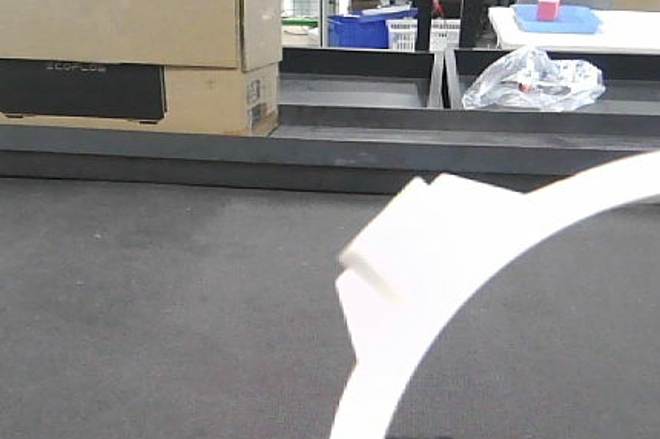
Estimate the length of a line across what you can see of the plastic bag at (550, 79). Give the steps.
True size: about 28.0 cm
Edge pixels: (478, 77), (603, 82)
Apparent size = sqrt((603 - 478)^2 + (82 - 77)^2) = 125 px
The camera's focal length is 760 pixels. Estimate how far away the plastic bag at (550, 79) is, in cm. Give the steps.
Depth = focal length * true size / apparent size = 760 * 28.0 / 125 = 170.2 cm
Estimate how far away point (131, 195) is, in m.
1.056
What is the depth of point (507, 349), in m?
0.732
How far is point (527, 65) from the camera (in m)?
1.782
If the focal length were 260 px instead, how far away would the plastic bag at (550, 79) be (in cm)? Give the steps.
Depth = focal length * true size / apparent size = 260 * 28.0 / 125 = 58.2 cm
